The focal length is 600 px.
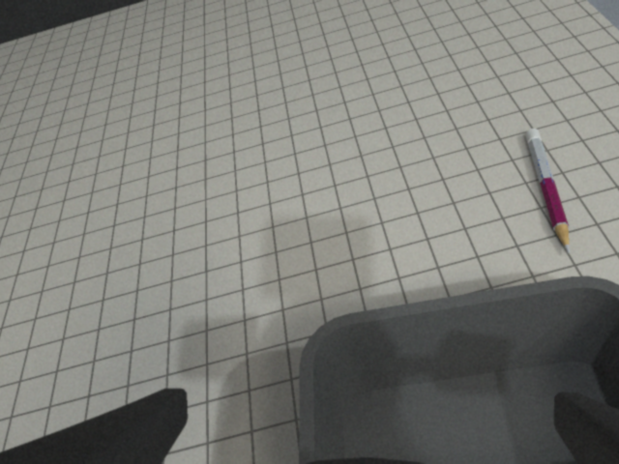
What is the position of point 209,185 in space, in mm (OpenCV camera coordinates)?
(-80, -38, 482)

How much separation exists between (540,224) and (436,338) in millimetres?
132

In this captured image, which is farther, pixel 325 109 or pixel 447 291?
pixel 325 109

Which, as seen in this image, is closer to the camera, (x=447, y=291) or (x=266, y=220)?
(x=447, y=291)

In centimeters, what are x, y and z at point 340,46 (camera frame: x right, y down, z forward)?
(3.0, -17.9, 57.7)

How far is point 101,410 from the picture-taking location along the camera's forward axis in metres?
0.361

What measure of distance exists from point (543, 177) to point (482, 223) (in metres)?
0.051

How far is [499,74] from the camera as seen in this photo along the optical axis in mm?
484

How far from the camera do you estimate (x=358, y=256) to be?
0.391 meters

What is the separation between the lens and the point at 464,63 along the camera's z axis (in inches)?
19.98

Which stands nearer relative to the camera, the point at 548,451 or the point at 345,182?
the point at 548,451

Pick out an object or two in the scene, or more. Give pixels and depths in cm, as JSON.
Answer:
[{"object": "pencil", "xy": [548, 187], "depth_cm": 37.7}, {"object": "bin", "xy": [485, 375], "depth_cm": 30.9}]

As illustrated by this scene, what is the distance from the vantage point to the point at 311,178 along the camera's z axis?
45.6 cm

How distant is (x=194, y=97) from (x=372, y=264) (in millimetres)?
291

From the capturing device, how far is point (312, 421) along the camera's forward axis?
24.7 centimetres

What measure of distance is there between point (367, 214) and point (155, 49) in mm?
382

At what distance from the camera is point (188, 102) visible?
576mm

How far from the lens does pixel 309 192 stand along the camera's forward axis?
1.461ft
